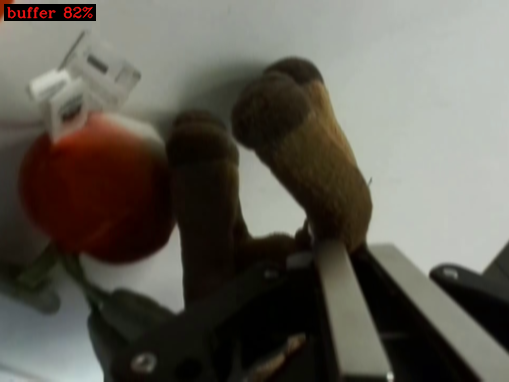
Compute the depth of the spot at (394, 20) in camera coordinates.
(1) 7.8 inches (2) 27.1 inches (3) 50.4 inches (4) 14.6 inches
1
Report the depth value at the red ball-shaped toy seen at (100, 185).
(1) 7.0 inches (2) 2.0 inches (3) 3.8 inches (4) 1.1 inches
1
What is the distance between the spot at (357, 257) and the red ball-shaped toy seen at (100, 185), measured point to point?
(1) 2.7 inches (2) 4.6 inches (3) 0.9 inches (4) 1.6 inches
2
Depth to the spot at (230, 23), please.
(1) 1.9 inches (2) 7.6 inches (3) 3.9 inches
2
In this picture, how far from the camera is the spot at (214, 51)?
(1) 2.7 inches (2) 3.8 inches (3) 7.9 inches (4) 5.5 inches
3
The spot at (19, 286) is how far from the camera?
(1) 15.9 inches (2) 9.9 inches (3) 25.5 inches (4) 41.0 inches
2
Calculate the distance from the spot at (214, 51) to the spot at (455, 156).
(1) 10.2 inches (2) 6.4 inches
2
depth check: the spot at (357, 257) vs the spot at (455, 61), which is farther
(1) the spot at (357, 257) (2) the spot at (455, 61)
2
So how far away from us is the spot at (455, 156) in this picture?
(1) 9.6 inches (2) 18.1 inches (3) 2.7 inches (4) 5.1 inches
1
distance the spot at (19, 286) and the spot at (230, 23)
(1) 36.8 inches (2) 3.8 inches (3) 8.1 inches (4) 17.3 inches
3
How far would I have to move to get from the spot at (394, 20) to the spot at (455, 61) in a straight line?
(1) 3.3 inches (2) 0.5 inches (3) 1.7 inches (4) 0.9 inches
3
